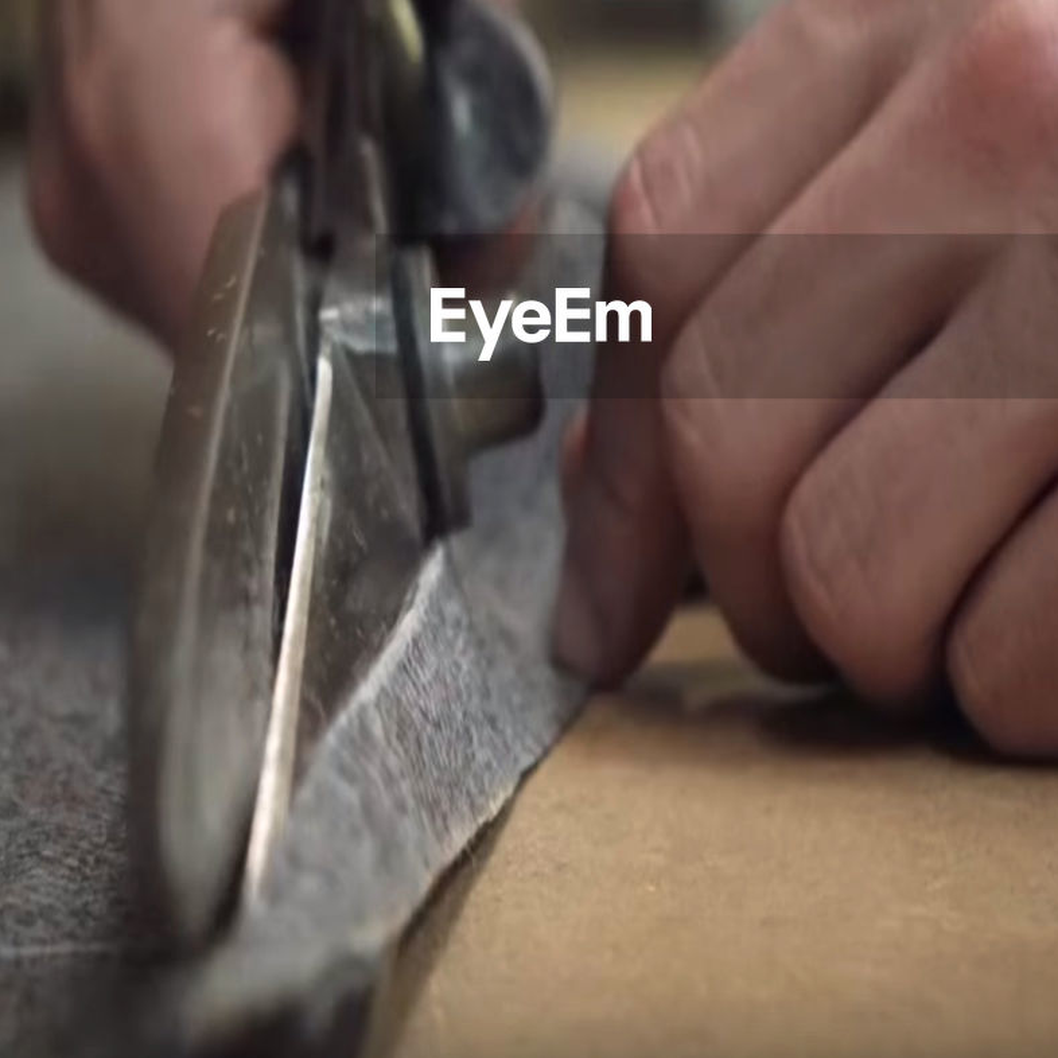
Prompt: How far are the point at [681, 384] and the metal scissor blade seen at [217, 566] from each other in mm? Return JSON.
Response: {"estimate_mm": 144}

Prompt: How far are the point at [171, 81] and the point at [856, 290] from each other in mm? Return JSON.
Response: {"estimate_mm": 196}

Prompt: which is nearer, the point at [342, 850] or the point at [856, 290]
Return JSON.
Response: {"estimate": "point at [342, 850]"}

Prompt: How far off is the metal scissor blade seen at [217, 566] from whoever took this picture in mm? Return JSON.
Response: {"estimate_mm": 466}

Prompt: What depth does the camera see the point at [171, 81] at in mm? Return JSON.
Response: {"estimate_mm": 698}

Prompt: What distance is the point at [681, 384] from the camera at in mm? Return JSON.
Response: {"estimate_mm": 589}

